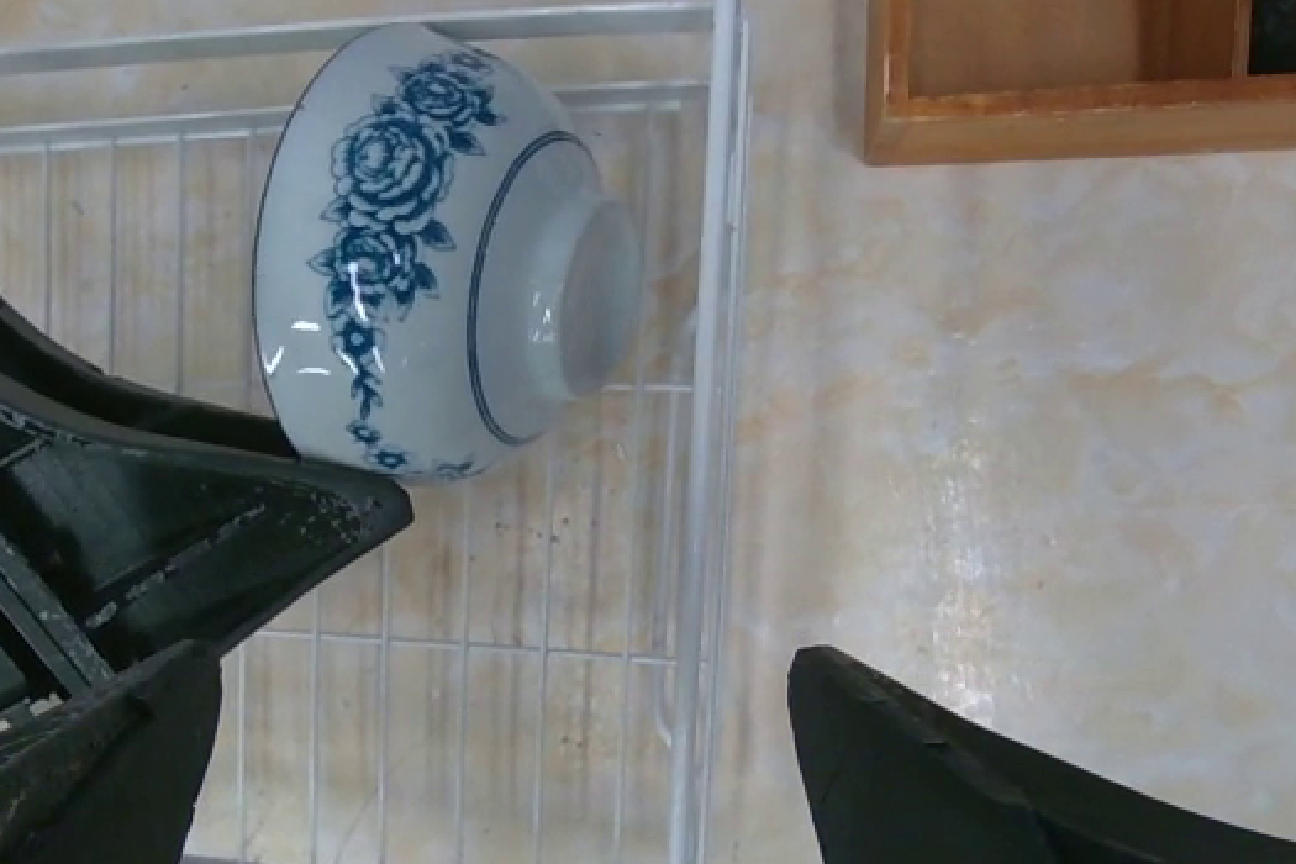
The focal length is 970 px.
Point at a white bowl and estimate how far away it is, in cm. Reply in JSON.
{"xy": [448, 285], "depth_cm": 19.9}
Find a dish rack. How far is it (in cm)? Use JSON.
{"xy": [470, 734], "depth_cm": 36.6}
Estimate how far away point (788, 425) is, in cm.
33.1
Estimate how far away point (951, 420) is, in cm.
31.9
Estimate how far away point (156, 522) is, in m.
0.210
